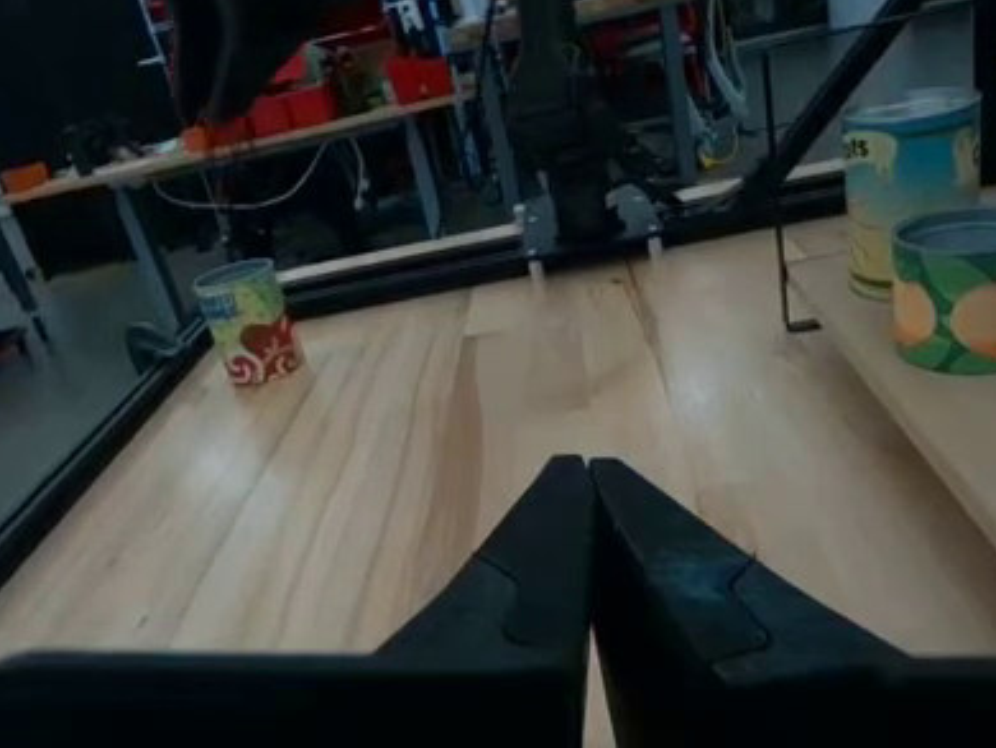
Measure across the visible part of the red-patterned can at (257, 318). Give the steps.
Physical size: about 5.9 cm
Edges: (213, 334), (285, 309)
Apparent size = sqrt((285 - 213)^2 + (334 - 309)^2) = 76 px
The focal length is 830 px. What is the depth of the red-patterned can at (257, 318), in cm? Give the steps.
Depth = focal length * physical size / apparent size = 830 * 5.9 / 76 = 64.4 cm
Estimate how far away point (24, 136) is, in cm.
395.2
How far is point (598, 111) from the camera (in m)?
0.684
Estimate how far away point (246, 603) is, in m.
0.394
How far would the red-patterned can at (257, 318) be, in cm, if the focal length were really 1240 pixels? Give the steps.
Depth = focal length * physical size / apparent size = 1240 * 5.9 / 76 = 96.3 cm
